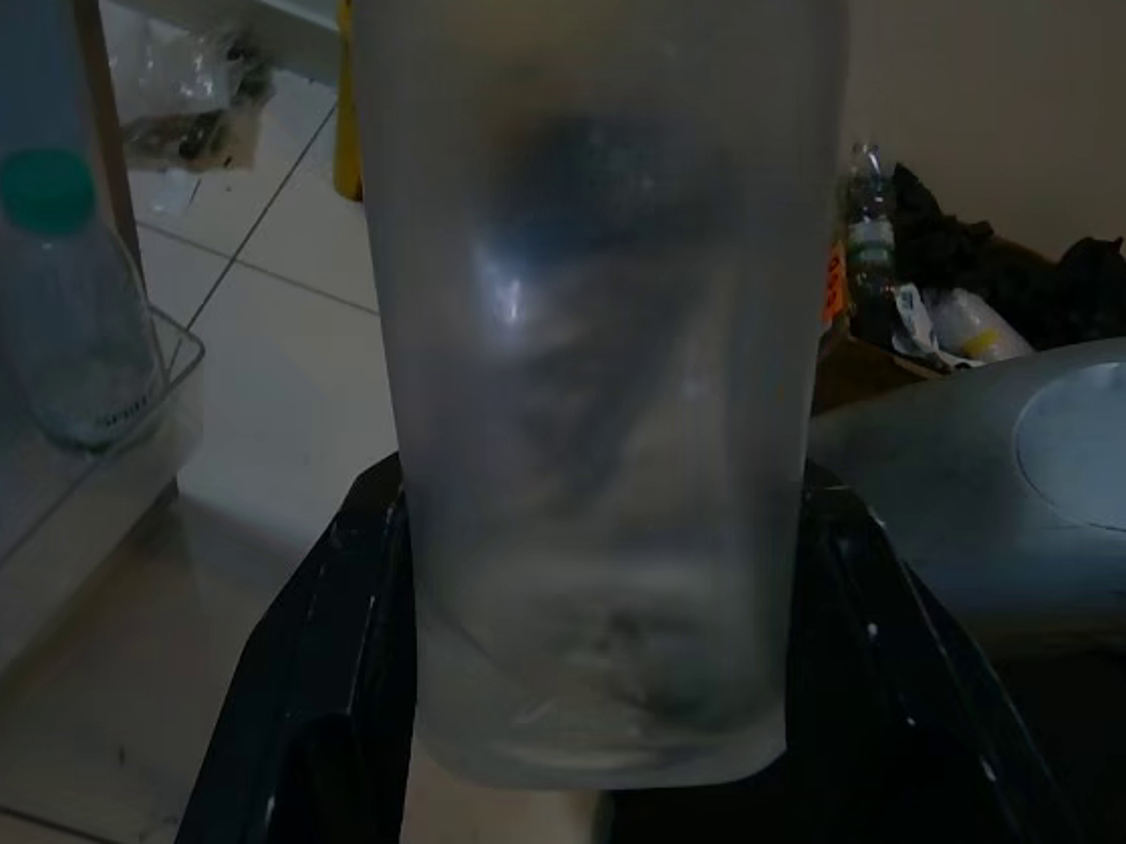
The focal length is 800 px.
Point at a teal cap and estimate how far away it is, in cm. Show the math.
Pixel: (45, 186)
Edge pixels: (46, 150), (46, 234)
Size in pixels = 234 - 150 = 84 px
Physical size: about 3.1 cm
Distance from the camera = focal length * physical size / size in pixels = 800 * 3.1 / 84 = 29.5 cm
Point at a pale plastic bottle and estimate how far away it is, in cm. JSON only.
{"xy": [603, 65], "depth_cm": 6.5}
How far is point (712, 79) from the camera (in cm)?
6.5
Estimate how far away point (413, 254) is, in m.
0.07
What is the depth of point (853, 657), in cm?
7.0
